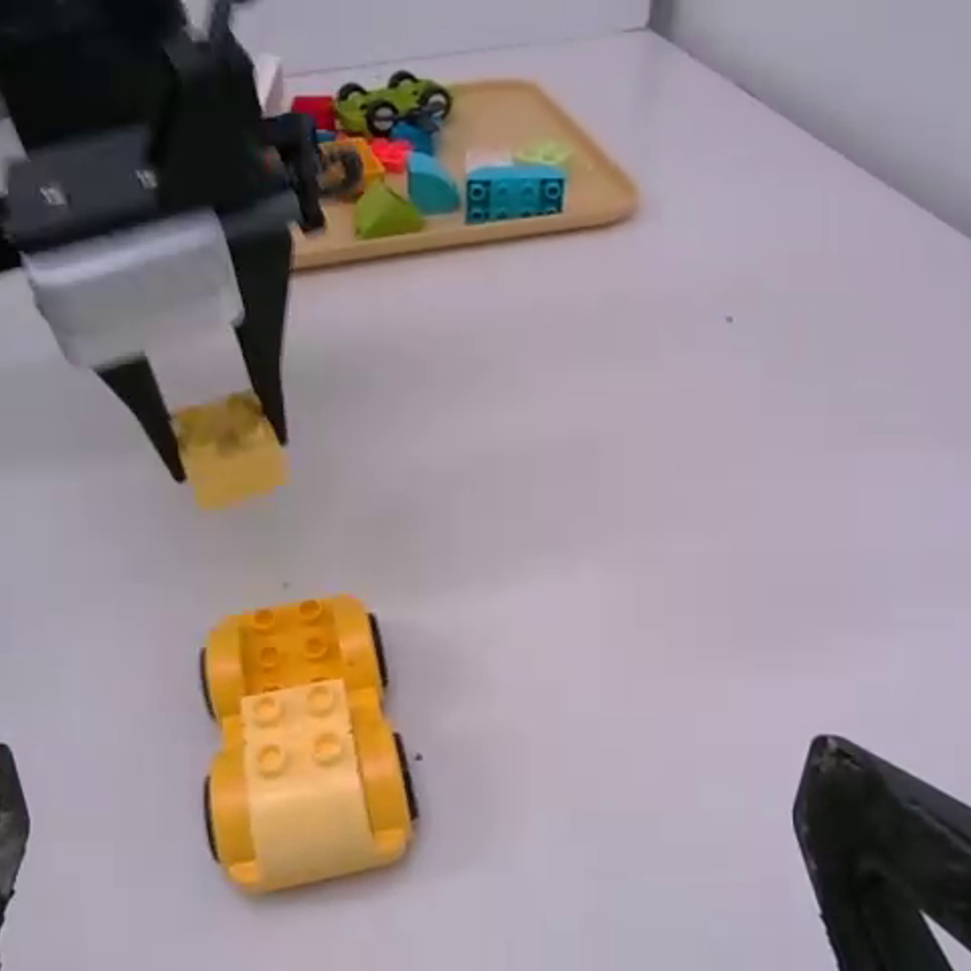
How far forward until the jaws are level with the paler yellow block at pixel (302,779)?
3.7 in
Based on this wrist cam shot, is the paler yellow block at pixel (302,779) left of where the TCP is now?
Yes
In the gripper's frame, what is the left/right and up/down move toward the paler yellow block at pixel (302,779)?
Left: 1.2 in, down: 3.7 in
